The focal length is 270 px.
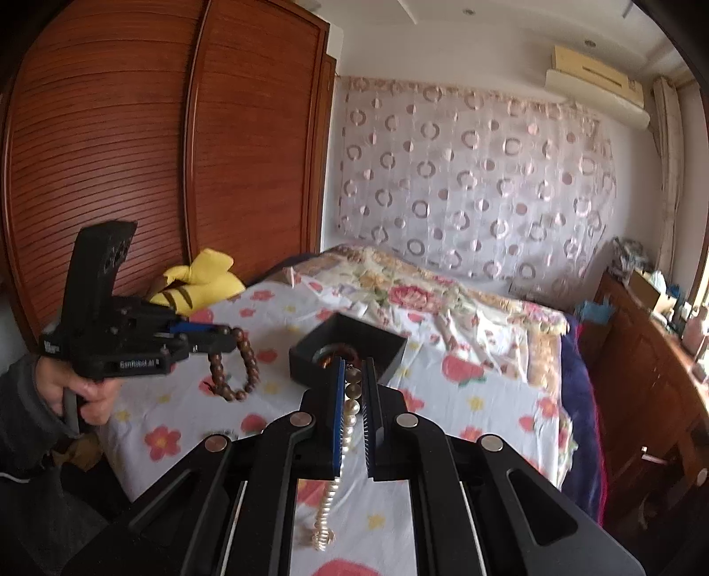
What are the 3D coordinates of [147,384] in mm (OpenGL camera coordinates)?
(-319, -132, -319)

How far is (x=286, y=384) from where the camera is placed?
37.6 centimetres

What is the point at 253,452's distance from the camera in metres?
0.07

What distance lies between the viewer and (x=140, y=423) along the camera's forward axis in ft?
0.84

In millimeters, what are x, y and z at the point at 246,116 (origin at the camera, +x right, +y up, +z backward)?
(-434, 741, -865)

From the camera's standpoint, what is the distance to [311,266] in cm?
133.9

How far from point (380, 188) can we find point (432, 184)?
440 mm

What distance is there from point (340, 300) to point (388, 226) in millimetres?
1314

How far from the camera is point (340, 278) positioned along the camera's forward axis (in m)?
1.27

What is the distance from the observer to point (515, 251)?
179.7cm

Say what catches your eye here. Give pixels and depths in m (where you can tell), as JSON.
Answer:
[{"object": "yellow plush toy", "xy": [194, 283], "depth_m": 0.758}, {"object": "wooden wardrobe", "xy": [155, 155], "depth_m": 0.640}, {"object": "dark brown wooden bead bracelet", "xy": [234, 372]}, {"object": "long pearl necklace", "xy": [351, 407]}, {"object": "black open box", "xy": [349, 349], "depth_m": 0.422}]

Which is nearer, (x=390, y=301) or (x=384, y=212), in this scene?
(x=390, y=301)

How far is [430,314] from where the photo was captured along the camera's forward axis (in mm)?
1105

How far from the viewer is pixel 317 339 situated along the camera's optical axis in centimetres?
41.9

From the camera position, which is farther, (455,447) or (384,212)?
(384,212)

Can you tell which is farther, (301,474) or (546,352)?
(546,352)

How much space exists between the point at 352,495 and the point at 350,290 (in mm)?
1009

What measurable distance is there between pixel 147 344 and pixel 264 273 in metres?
1.20
